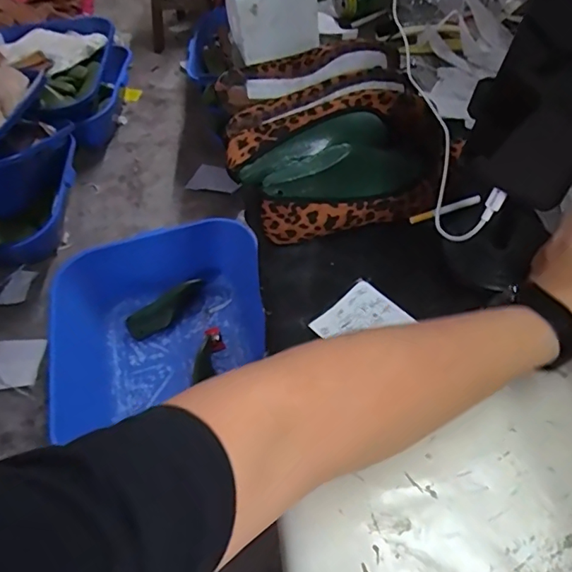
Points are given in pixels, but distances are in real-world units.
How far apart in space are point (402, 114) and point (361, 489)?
1.312 ft

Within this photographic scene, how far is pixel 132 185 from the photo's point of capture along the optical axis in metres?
1.708

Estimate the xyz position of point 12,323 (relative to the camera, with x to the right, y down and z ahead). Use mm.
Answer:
(-752, 104, 1361)

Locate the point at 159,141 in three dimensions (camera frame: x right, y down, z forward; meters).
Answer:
(-0.484, -0.551, 1.888)

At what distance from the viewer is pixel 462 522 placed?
35.7 cm

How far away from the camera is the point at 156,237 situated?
1287 millimetres

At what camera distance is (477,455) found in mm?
383

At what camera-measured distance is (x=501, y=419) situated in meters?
0.398

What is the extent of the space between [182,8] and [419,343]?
242.1 cm

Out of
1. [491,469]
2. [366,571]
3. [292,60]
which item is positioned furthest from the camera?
[292,60]

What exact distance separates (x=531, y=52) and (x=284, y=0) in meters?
0.454

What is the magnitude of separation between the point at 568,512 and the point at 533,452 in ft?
0.147

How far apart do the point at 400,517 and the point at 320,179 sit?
0.310 m

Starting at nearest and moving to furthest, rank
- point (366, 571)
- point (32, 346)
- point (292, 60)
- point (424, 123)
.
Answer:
1. point (366, 571)
2. point (424, 123)
3. point (292, 60)
4. point (32, 346)

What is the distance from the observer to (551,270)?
15.10 inches

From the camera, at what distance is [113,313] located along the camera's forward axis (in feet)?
4.387

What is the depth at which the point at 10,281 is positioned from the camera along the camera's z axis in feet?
4.796

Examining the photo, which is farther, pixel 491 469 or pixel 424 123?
pixel 424 123

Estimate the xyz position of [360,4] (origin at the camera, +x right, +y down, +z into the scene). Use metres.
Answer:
(0.121, -0.456, 0.802)

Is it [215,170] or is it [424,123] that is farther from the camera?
[215,170]

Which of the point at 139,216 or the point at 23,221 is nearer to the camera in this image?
the point at 23,221

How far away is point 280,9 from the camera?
689 millimetres

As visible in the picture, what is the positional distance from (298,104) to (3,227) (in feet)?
3.544
